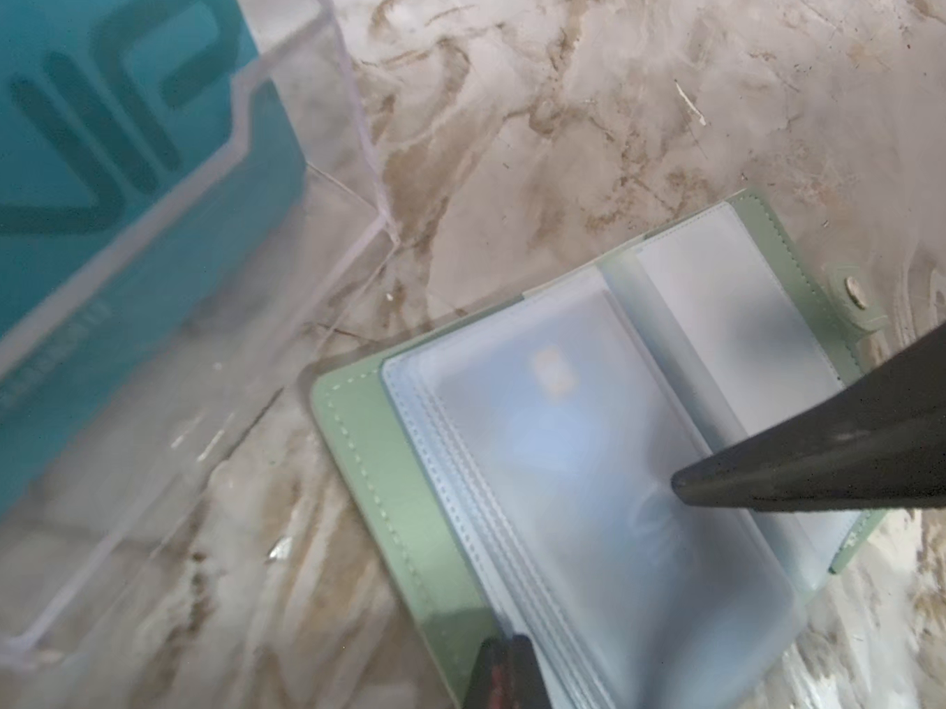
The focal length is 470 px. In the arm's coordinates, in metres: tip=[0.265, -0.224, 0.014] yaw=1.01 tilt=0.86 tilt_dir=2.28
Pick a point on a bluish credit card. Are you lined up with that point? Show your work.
Bluish credit card: pixel (575, 453)
Spot straight below the gripper: (488, 668)
Gap right in the picture ≈ 0.016 m
Gap up in the picture ≈ 0.041 m
Picture right, in the arm's axes = (cos(yaw), sin(yaw)) = (cos(1.01), sin(1.01)) = (0.532, 0.847)
Picture up, in the arm's axes = (-sin(yaw), cos(yaw)) = (-0.847, 0.532)
Move = gap right * picture right + gap up * picture up = 0.016 * (0.532, 0.847) + 0.041 * (-0.847, 0.532) = (-0.026, 0.035) m
Target = tip + move = (0.265, -0.224) + (-0.026, 0.035) = (0.239, -0.189) m
Length of the move = sqrt((-0.026)^2 + 0.035^2) = 0.044 m
Lined up (within 0.02 m)? 0.044 >= 0.02, so no
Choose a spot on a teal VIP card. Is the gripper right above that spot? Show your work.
Teal VIP card: pixel (24, 142)
Spot straight below the gripper: (488, 668)
Gap right in the picture ≈ -0.079 m
Gap up in the picture ≈ 0.069 m
Picture right, in the arm's axes = (cos(yaw), sin(yaw)) = (cos(1.01), sin(1.01)) = (0.532, 0.847)
Picture up, in the arm's axes = (-sin(yaw), cos(yaw)) = (-0.847, 0.532)
Move = gap right * picture right + gap up * picture up = -0.079 * (0.532, 0.847) + 0.069 * (-0.847, 0.532) = (-0.100, -0.030) m
Target = tip + move = (0.265, -0.224) + (-0.100, -0.030) = (0.165, -0.254) m
Length of the move = sqrt((-0.100)^2 + (-0.030)^2) = 0.104 m
Lined up (within 0.02 m)? 0.104 >= 0.02, so no
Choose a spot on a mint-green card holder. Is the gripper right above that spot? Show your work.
Mint-green card holder: pixel (394, 482)
Spot straight below the gripper: (488, 668)
Gap right in the picture ≈ -0.023 m
Gap up in the picture ≈ 0.034 m
Picture right, in the arm's axes = (cos(yaw), sin(yaw)) = (cos(1.01), sin(1.01)) = (0.532, 0.847)
Picture up, in the arm's axes = (-sin(yaw), cos(yaw)) = (-0.847, 0.532)
Move = gap right * picture right + gap up * picture up = -0.023 * (0.532, 0.847) + 0.034 * (-0.847, 0.532) = (-0.041, -0.001) m
Target = tip + move = (0.265, -0.224) + (-0.041, -0.001) = (0.224, -0.225) m
Length of the move = sqrt((-0.041)^2 + (-0.001)^2) = 0.041 m
Lined up (within 0.02 m)? 0.041 >= 0.02, so no
